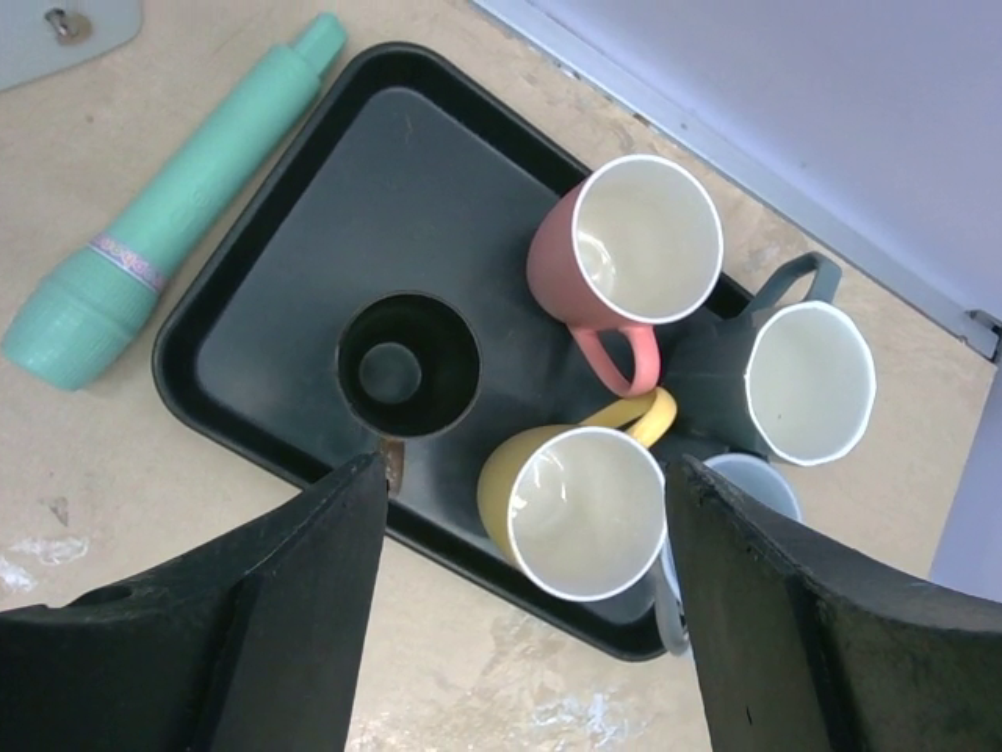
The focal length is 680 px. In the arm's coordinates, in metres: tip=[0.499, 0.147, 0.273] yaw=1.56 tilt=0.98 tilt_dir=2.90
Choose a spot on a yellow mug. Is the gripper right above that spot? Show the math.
Yellow mug: pixel (570, 486)
Where the gripper would land: (381, 487)
Offset right in the image ≈ 0.103 m
Offset up in the image ≈ 0.000 m
Image right, in the arm's axes = (cos(yaw), sin(yaw)) = (cos(1.56), sin(1.56)) = (0.011, 1.000)
Image up, in the arm's axes = (-sin(yaw), cos(yaw)) = (-1.000, 0.011)
Move = offset right × image right + offset up × image up = 0.103 × (0.011, 1.000) + 0.000 × (-1.000, 0.011) = (0.001, 0.103) m
New position = tip + move = (0.499, 0.147) + (0.001, 0.103) = (0.500, 0.250) m
Length of the move = √(0.001² + 0.103²) = 0.103 m
Lined up (within 0.02 m)? 0.103 ≥ 0.02, so no
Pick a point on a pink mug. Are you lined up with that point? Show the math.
Pink mug: pixel (627, 251)
Where the gripper would land: (381, 487)
Offset right in the image ≈ 0.136 m
Offset up in the image ≈ 0.138 m
Image right, in the arm's axes = (cos(yaw), sin(yaw)) = (cos(1.56), sin(1.56)) = (0.011, 1.000)
Image up, in the arm's axes = (-sin(yaw), cos(yaw)) = (-1.000, 0.011)
Move = offset right × image right + offset up × image up = 0.136 × (0.011, 1.000) + 0.138 × (-1.000, 0.011) = (-0.137, 0.138) m
New position = tip + move = (0.499, 0.147) + (-0.137, 0.138) = (0.362, 0.285) m
Length of the move = √((-0.137)² + 0.138²) = 0.194 m
Lined up (within 0.02 m)? 0.194 ≥ 0.02, so no
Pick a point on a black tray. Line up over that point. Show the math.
Black tray: pixel (414, 187)
Where the gripper would land: (381, 487)
Offset right in the image ≈ 0.012 m
Offset up in the image ≈ 0.172 m
Image right, in the arm's axes = (cos(yaw), sin(yaw)) = (cos(1.56), sin(1.56)) = (0.011, 1.000)
Image up, in the arm's axes = (-sin(yaw), cos(yaw)) = (-1.000, 0.011)
Move = offset right × image right + offset up × image up = 0.012 × (0.011, 1.000) + 0.172 × (-1.000, 0.011) = (-0.172, 0.014) m
New position = tip + move = (0.499, 0.147) + (-0.172, 0.014) = (0.327, 0.161) m
Length of the move = √((-0.172)² + 0.014²) = 0.173 m
Lined up before moving (within 0.02 m)? 0.173 ≥ 0.02, so no
